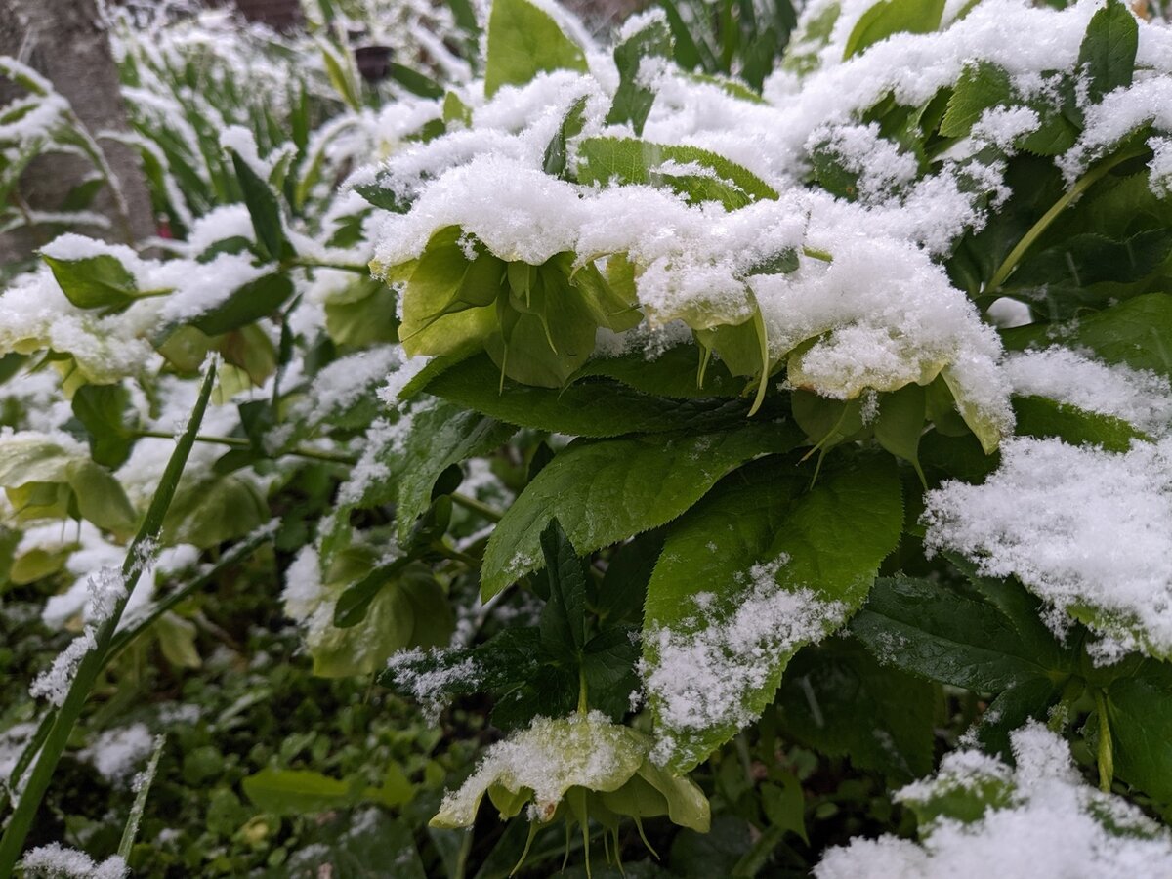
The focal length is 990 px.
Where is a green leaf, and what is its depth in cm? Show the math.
Position in the image: (576, 403)
Opposite edges: (424, 387), (743, 417)
Apparent size = √((743 - 424)² + (417 - 387)²) = 320 px
True size ≈ 6.5 cm
Depth = focal length · true size / apparent size = 990 · 6.5 / 320 = 20.1 cm
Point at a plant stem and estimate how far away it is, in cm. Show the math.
Position in the image: (321, 455)
Opposite edges: (139, 430), (500, 515)
Apparent size = √((500 - 139)² + (515 - 430)²) = 371 px
True size ≈ 10.3 cm
Depth = focal length · true size / apparent size = 990 · 10.3 / 371 = 27.5 cm
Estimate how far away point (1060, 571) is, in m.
0.161
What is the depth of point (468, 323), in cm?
19.1
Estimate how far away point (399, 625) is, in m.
0.256
